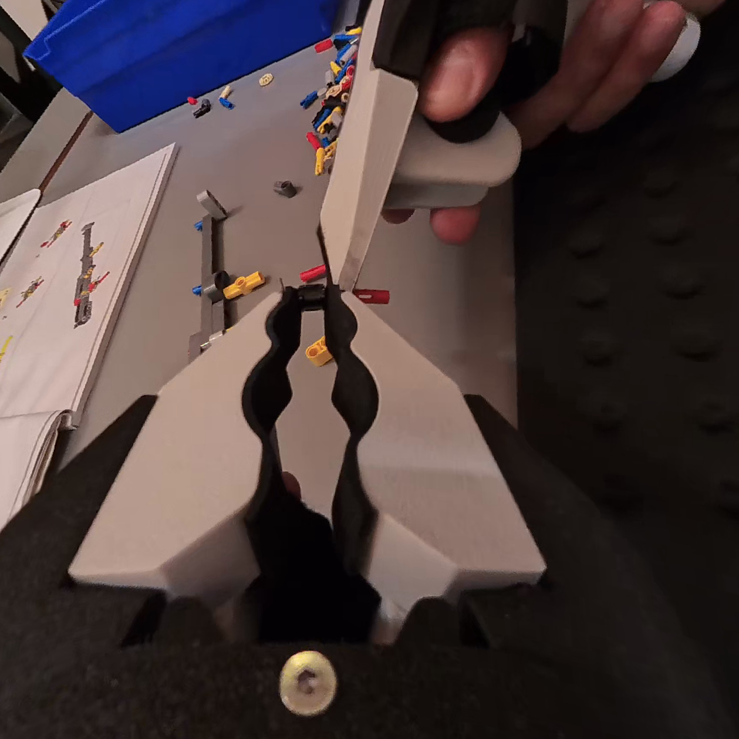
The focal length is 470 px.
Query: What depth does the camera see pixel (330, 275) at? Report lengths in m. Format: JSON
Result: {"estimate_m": 0.15}
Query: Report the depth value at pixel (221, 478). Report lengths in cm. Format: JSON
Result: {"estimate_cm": 8}
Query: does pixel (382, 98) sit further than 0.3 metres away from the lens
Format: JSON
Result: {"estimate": false}
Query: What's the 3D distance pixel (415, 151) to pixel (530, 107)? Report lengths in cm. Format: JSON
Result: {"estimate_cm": 6}
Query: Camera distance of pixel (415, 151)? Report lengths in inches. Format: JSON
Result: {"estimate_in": 6}
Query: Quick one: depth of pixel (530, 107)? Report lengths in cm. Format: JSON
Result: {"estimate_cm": 18}
